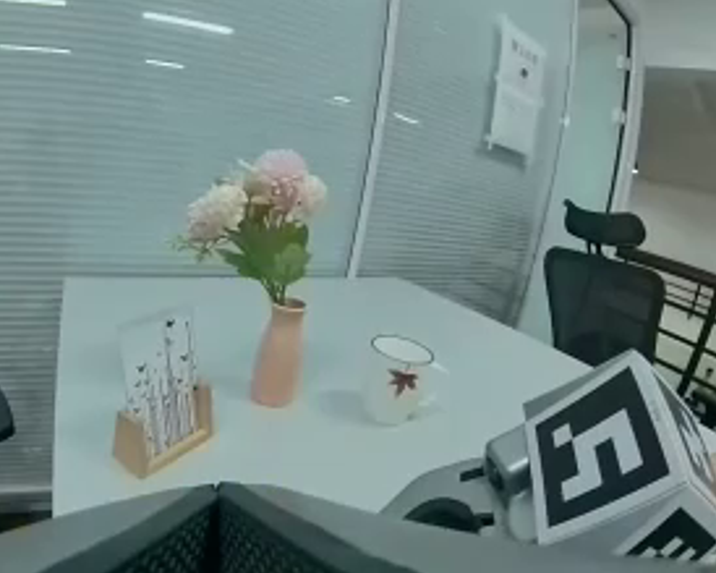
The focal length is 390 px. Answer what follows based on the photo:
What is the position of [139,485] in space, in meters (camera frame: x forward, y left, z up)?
(0.293, 0.183, -0.183)

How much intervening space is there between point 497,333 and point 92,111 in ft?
3.456

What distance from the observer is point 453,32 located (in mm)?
1233

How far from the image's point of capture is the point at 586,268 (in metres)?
1.412

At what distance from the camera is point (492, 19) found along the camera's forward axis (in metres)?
1.339

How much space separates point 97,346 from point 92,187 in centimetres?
42.9

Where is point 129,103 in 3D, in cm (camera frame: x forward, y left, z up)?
(70.3, 46.7, 40.7)

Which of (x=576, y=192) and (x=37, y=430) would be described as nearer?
(x=37, y=430)

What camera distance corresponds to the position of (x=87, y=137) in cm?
66.7

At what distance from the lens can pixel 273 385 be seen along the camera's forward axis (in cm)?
47.4

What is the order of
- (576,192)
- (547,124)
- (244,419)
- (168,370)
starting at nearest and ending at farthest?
(168,370)
(244,419)
(547,124)
(576,192)

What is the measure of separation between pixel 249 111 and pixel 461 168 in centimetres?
82.5

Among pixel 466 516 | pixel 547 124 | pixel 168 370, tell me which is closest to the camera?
pixel 466 516

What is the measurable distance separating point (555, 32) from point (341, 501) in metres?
2.041

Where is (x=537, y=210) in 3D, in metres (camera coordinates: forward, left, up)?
(1.867, -0.834, 0.339)

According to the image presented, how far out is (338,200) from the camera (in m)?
1.129

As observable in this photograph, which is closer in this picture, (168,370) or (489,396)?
(168,370)

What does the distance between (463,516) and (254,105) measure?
0.931m

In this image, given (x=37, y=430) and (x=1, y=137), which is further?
(x=37, y=430)

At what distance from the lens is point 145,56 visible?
692 mm

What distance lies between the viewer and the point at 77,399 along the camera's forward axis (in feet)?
1.193

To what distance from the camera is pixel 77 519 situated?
0.211 feet

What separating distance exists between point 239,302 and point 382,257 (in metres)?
0.612
